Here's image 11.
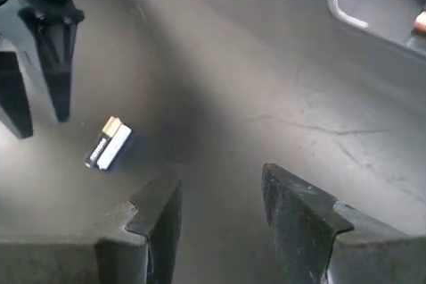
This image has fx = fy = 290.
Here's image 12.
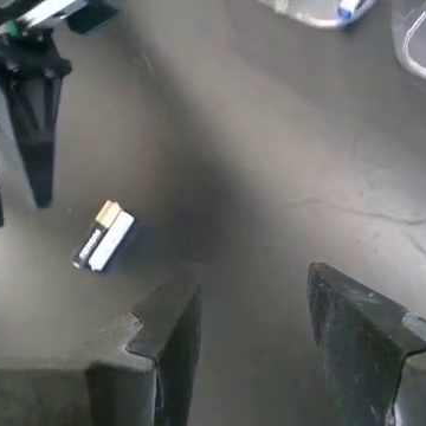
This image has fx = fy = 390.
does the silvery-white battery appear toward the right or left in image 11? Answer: left
